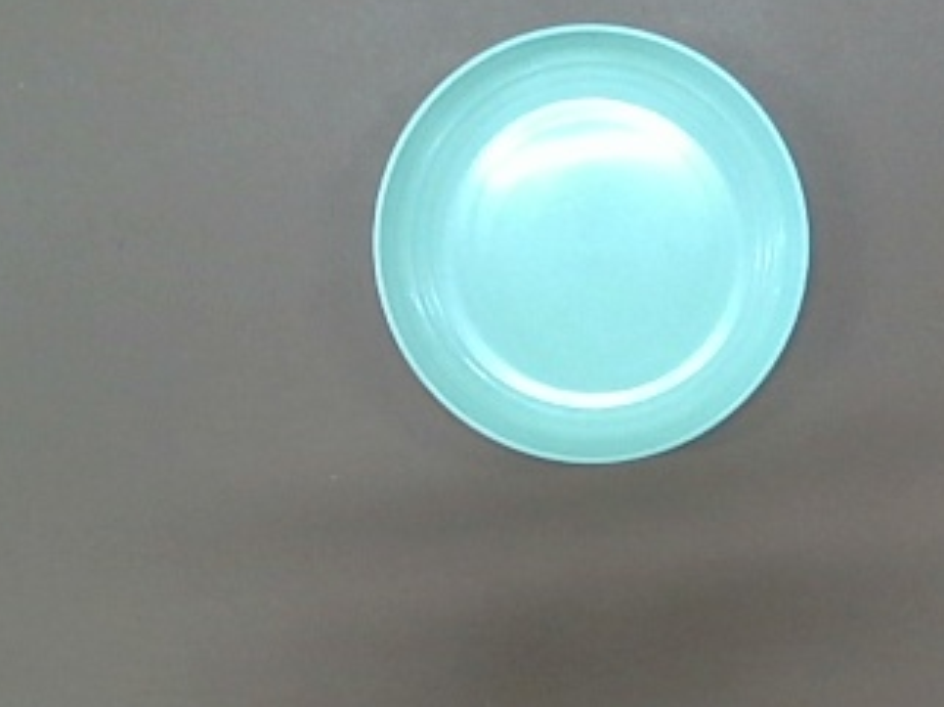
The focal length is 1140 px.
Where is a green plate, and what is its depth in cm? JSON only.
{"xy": [593, 236], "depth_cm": 53.2}
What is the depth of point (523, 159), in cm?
52.6
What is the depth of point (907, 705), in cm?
57.3
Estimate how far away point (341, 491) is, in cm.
55.6
